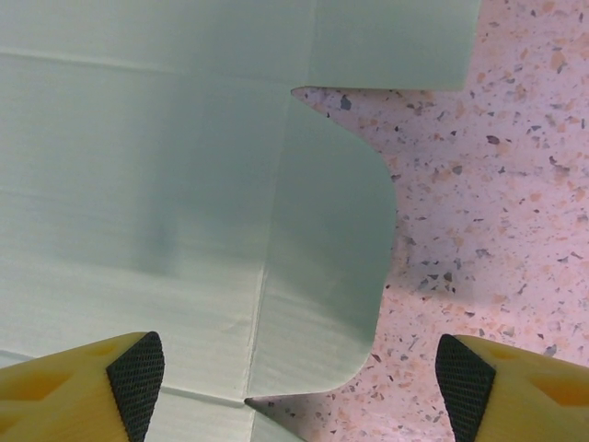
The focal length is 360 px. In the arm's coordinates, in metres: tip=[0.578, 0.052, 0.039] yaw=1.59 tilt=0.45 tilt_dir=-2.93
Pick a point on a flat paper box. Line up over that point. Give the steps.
Flat paper box: at (138, 185)
Spot straight below the gripper: (306, 324)
Gap right in the picture ≈ -0.056 m
Gap up in the picture ≈ 0.045 m
Picture right, in the arm's axes = (cos(yaw), sin(yaw)) = (cos(1.59), sin(1.59)) = (-0.019, 1.000)
Picture up, in the arm's axes = (-sin(yaw), cos(yaw)) = (-1.000, -0.019)
Move = gap right * picture right + gap up * picture up = -0.056 * (-0.019, 1.000) + 0.045 * (-1.000, -0.019) = (-0.044, -0.057) m
New position = tip + move = (0.578, 0.052) + (-0.044, -0.057) = (0.534, -0.005) m
Distance to move = sqrt((-0.044)^2 + (-0.057)^2) = 0.072 m
Lined up to begin with (within 0.02 m)? 0.072 >= 0.02, so no
